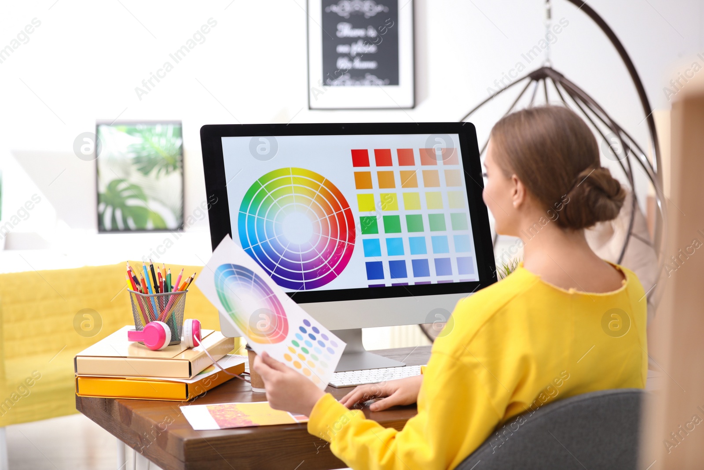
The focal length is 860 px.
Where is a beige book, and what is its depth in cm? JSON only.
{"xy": [149, 359], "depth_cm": 162.8}
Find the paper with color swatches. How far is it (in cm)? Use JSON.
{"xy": [269, 314], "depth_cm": 151.3}
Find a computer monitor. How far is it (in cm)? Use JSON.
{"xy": [355, 218], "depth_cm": 185.4}
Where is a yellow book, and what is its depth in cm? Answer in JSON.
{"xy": [159, 384], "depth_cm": 161.5}
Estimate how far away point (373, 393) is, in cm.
161.2
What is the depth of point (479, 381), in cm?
131.1
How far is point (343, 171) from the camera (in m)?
1.868
